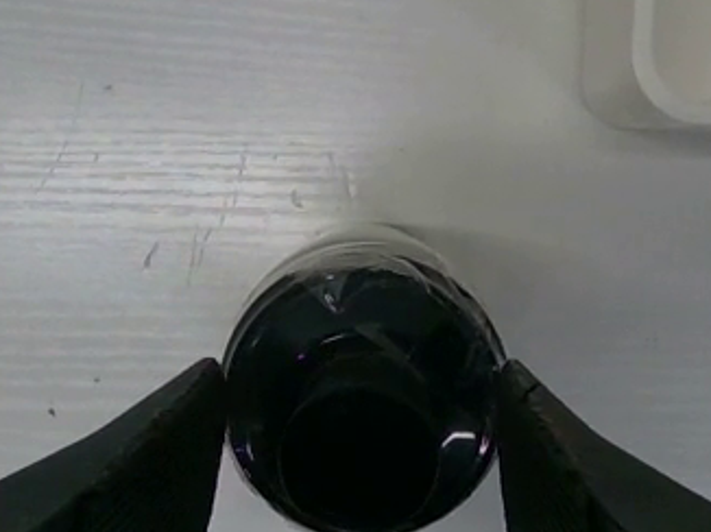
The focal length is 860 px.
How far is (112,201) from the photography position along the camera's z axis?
0.891 feet

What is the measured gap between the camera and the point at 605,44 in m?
0.216

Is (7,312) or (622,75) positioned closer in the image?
(622,75)

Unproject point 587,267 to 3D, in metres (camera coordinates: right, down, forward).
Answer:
(0.074, 0.000, 0.271)

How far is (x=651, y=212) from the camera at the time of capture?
269 millimetres

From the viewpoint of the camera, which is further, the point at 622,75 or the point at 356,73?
the point at 356,73

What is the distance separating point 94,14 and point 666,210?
189 mm

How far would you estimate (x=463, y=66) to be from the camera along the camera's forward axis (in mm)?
267

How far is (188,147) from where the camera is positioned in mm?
270

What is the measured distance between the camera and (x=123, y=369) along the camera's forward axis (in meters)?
0.276

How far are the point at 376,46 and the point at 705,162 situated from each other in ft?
0.362

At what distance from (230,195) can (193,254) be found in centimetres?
2.2

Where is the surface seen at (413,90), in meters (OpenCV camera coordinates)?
(0.018, -0.055, 0.268)

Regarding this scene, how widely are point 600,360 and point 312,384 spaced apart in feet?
0.522

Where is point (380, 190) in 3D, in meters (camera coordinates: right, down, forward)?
(0.008, -0.024, 0.270)

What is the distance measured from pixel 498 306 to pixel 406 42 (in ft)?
0.288

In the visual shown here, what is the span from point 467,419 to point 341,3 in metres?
0.158

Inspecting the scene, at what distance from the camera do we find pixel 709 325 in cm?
27.2

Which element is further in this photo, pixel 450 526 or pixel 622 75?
pixel 450 526

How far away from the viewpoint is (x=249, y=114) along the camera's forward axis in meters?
0.269

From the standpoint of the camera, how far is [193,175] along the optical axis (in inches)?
10.65
